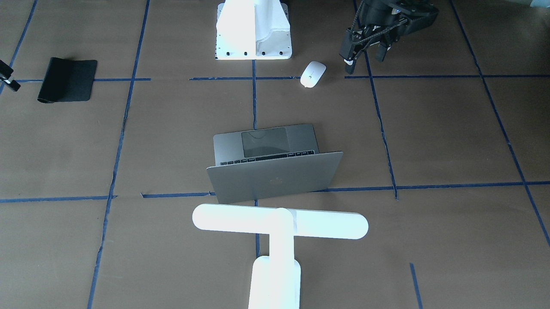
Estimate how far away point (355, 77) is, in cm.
101.7
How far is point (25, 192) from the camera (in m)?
0.809
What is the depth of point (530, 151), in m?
0.929
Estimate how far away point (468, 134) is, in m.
0.948
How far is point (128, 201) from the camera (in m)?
0.809
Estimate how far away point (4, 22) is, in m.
1.041
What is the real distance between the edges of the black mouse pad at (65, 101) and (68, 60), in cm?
15.6
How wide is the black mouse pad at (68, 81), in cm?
14.2
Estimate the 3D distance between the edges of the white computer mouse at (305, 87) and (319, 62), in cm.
11.1
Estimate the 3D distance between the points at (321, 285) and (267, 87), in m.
0.615
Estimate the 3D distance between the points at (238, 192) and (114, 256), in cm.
35.3
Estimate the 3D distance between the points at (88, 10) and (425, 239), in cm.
135.7
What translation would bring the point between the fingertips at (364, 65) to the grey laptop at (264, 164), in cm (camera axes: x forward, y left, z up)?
-1.9, 22.6, -22.4
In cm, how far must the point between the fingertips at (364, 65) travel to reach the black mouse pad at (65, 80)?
92.9
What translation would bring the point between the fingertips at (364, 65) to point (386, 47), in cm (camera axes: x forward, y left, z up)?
-1.7, -4.2, 3.4
